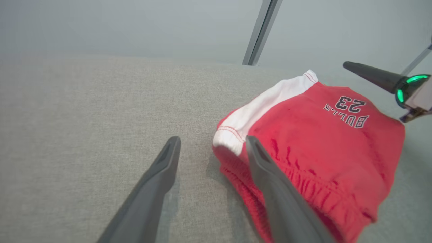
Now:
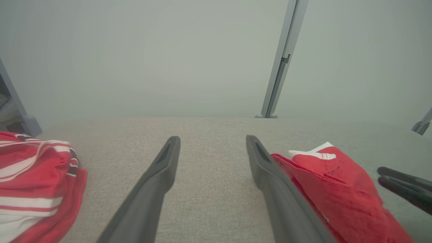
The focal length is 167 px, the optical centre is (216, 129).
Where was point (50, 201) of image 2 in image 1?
out of view
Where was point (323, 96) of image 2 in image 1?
[311, 47]
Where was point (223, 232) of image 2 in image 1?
[206, 231]
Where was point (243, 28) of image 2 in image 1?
out of view
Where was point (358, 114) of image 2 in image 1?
[339, 71]
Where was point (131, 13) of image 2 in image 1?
out of view
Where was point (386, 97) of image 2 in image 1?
[369, 55]
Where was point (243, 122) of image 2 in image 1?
[226, 67]
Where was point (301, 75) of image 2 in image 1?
[292, 18]
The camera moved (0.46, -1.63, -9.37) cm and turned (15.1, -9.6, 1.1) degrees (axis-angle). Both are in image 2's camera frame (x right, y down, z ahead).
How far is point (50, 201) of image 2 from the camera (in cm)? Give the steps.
Same point in image 1: out of view, so can't triangulate
Depth by eye ≈ 15.8 cm
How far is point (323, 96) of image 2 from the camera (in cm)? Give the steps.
Same point in image 1: (311, 47)
Lens distortion: small
Without the rotation = (311, 47) rotated by (-15.1, 9.6, -1.1) degrees = (339, 88)
Parallax in x = 339 − 323 = 16 px
Pixels from centre = 339 − 216 = 123 px
Depth = (focal length × move right − pixels from centre × move ahead) / parallax = (167 × 0.46 − 123 × (-9.37)) / 16 = (76.82 − (-1152.51)) / 16 = 1229.33 / 16 = 76.8 cm
